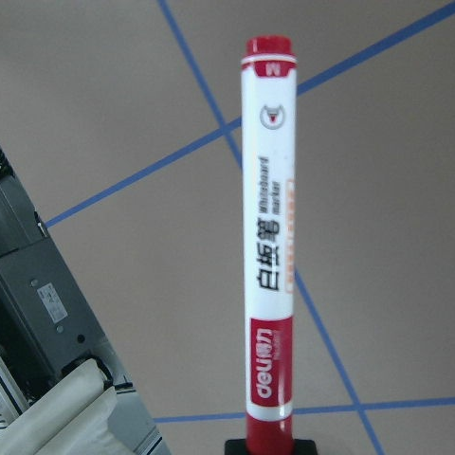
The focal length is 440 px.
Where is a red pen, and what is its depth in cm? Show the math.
Location: (268, 237)
Edge pixels: (244, 245), (293, 245)
Size in the image = 293 - 244 = 49 px
Physical size ~ 1.4 cm
Distance = focal length * physical size / size in the image = 440 * 1.4 / 49 = 12.6 cm
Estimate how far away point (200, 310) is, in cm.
64.6
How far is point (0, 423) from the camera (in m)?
1.12
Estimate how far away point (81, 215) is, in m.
0.69
